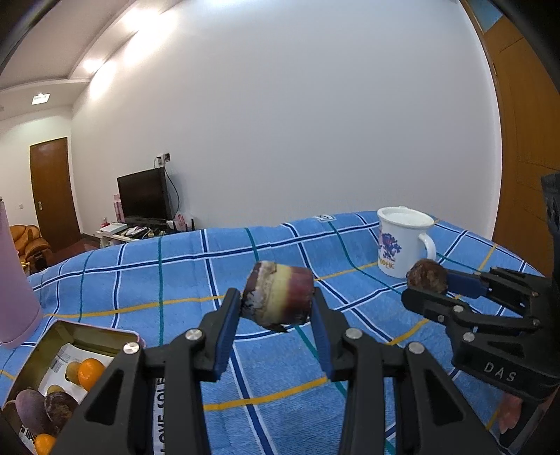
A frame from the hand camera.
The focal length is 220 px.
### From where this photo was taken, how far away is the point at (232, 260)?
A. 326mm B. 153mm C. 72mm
A.

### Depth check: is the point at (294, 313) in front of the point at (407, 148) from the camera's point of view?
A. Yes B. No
A.

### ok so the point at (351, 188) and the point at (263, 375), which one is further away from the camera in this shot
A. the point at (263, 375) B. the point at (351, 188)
B.

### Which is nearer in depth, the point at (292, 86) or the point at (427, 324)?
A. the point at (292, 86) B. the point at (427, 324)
B.

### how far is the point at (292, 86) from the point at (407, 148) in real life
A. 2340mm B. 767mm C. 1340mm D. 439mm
B.

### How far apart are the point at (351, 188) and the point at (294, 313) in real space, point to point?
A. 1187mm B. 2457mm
A.

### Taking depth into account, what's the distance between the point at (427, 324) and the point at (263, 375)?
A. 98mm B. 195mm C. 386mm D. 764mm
B.

